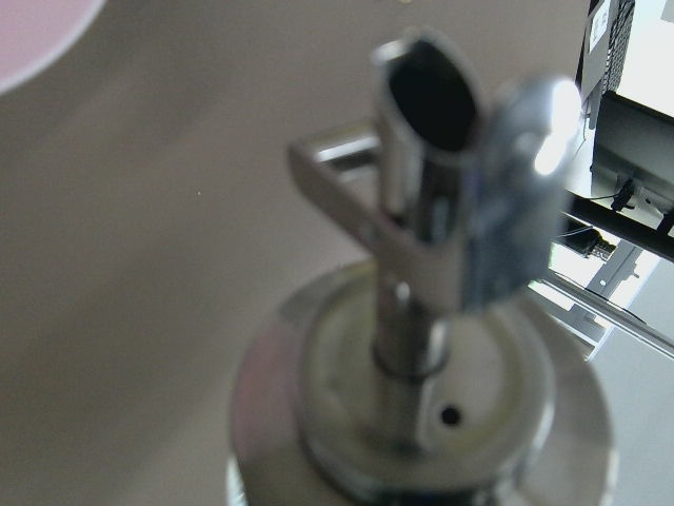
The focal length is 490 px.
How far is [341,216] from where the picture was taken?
14.9 cm

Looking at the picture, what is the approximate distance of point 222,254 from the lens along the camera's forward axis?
0.326 metres

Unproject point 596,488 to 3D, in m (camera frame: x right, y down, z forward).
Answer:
(0.086, 0.079, 0.161)

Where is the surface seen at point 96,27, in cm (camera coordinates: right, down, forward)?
(-9.9, -9.1, 19.8)

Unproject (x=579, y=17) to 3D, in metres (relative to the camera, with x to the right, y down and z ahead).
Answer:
(0.285, -0.276, 0.573)

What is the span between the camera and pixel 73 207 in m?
0.231

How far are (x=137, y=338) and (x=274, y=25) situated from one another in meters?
0.205

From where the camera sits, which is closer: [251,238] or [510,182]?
[510,182]

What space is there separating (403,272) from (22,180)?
17.2 cm

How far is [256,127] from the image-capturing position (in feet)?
0.951

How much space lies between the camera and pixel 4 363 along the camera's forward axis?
0.811 feet

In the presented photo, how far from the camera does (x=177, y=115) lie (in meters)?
0.247

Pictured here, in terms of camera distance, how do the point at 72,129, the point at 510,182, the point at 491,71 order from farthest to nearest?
the point at 491,71 → the point at 72,129 → the point at 510,182

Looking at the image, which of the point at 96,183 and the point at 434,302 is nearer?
the point at 434,302

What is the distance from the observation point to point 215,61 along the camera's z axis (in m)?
0.247

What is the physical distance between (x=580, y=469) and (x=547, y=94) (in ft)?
0.420

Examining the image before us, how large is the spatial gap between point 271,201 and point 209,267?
6.1cm

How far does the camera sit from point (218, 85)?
25.6 centimetres

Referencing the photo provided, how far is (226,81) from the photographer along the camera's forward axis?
0.847 ft

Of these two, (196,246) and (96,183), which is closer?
(96,183)

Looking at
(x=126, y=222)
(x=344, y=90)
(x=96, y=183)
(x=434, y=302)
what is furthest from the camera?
(x=344, y=90)

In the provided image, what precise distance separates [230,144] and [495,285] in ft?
0.631

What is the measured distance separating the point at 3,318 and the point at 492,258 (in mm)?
229
